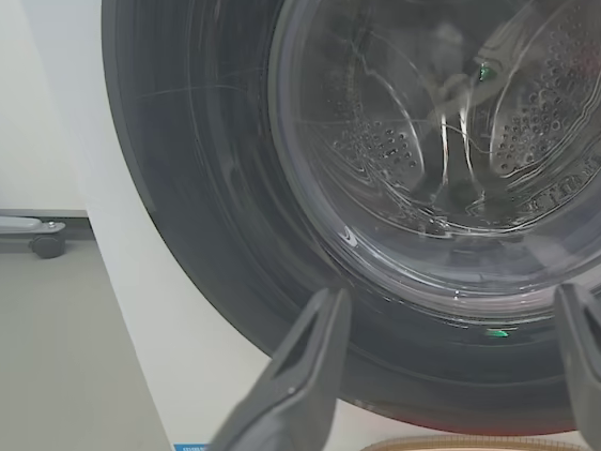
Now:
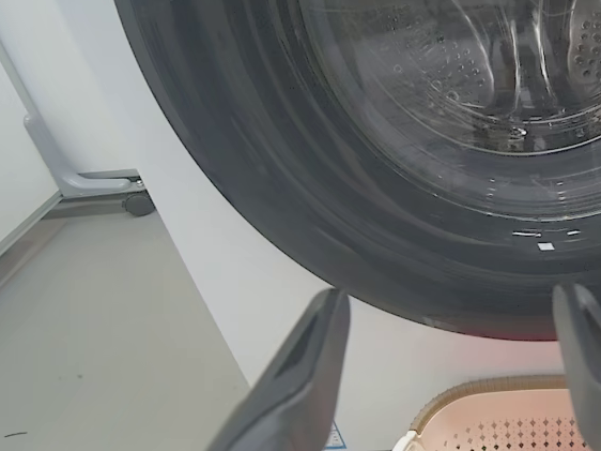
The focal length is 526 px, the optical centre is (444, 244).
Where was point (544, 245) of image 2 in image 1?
[461, 323]
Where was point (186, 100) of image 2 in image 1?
[155, 172]
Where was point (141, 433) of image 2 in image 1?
out of view
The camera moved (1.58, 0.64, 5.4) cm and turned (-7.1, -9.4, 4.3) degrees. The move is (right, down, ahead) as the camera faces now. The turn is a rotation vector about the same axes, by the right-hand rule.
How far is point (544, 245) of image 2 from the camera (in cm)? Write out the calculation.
In image 1: (461, 323)
Lens distortion: small
Corrected for the turn = (461, 323) rotated by (7.1, 9.4, -4.3) degrees = (552, 253)
Disparity in x = 552 − 544 = 8 px, too small to triangulate
Depth ≈ 35.8 cm
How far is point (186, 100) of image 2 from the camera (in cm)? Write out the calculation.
In image 1: (155, 172)
Lens distortion: small
Corrected for the turn = (155, 172) rotated by (7.1, 9.4, -4.3) degrees = (248, 130)
Disparity in x = 248 − 186 = 62 px
Pixels from centre = 248 − 444 = -196 px
Depth = (focal length × move right − pixels from centre × move ahead) ÷ disparity = (526 × 1.58 − (-196) × 5.4) ÷ 62 = (831.08 − (-1058.4)) ÷ 62 = 1889.48 ÷ 62 = 30.5 cm
